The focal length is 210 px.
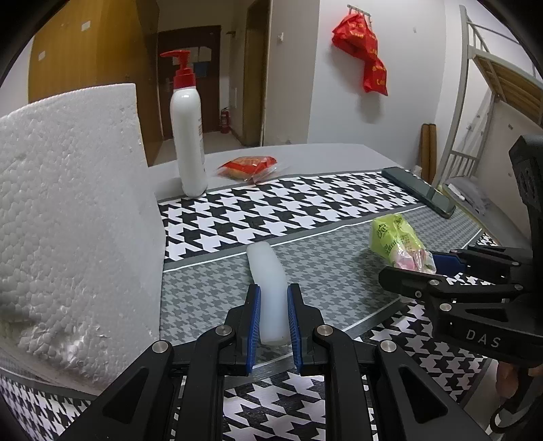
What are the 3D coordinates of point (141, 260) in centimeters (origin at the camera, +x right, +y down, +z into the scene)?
(-9.1, 1.7, 12.3)

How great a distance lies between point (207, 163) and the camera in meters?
0.354

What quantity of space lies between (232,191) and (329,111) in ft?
3.995

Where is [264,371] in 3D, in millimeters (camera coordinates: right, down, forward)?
(-6, 89, 117)

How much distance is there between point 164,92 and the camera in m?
2.469

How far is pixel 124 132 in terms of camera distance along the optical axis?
9.8 centimetres

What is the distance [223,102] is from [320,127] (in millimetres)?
2662

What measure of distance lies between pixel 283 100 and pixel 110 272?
169.4 centimetres

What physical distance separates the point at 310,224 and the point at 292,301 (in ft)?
0.468

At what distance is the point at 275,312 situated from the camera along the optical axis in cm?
12.0

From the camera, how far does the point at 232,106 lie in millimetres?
2796

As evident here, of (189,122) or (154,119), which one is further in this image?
(154,119)

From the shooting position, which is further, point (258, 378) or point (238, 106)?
point (238, 106)

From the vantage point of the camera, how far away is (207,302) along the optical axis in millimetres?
155

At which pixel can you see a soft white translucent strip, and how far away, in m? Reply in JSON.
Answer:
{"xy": [267, 288], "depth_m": 0.131}

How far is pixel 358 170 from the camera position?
369mm

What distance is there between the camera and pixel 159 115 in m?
2.683

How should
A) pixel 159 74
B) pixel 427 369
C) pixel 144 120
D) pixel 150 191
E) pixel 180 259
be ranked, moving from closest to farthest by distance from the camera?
1. pixel 427 369
2. pixel 150 191
3. pixel 180 259
4. pixel 144 120
5. pixel 159 74

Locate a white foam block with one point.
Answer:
[74,224]
